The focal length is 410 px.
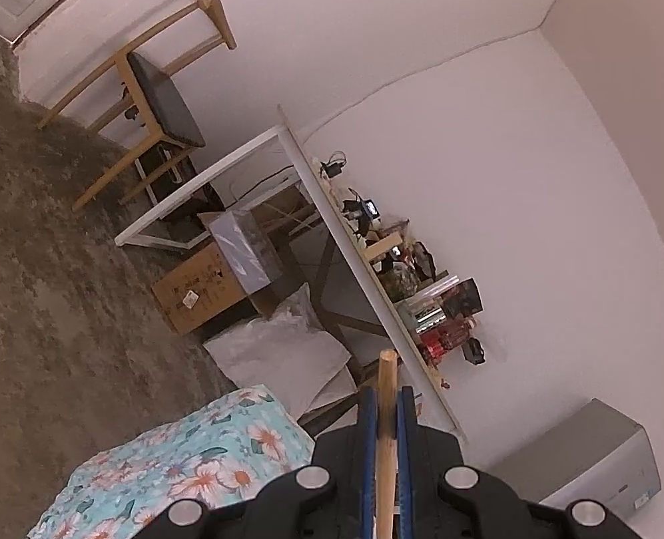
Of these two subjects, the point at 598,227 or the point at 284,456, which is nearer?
the point at 284,456

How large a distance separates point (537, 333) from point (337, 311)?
1286mm

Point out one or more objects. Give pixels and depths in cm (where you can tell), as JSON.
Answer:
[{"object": "chair", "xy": [151, 96], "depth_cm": 108.1}, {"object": "floral bed", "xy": [132, 515], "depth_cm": 32.5}, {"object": "wooden stick", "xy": [384, 474]}]

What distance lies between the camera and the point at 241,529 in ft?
0.211

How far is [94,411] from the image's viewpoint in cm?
80.9

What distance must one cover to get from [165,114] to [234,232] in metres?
0.470

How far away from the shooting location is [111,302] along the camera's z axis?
1119mm

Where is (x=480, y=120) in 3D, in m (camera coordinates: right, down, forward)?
(0.958, -1.011, 2.477)

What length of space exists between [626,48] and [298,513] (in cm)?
283.2

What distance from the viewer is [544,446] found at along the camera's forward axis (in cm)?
217.1

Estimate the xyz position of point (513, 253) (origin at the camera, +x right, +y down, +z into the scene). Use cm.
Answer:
(113.8, -11.6, 240.2)

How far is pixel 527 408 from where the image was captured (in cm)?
234.5

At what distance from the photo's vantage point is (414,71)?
2535 mm

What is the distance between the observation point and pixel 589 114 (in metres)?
2.405

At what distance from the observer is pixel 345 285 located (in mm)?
2361

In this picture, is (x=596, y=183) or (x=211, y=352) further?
(x=596, y=183)

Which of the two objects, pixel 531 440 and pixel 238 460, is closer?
pixel 238 460

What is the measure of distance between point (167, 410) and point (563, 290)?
238.1cm
